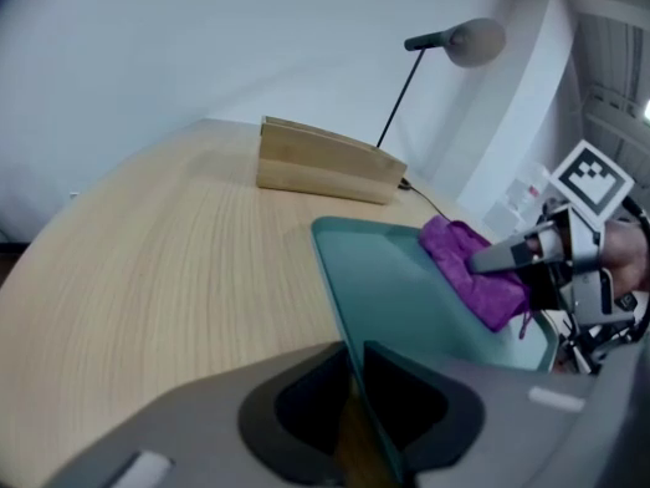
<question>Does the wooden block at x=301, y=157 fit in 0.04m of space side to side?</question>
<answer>no</answer>
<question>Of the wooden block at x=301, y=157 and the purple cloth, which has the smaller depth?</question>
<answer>purple cloth</answer>
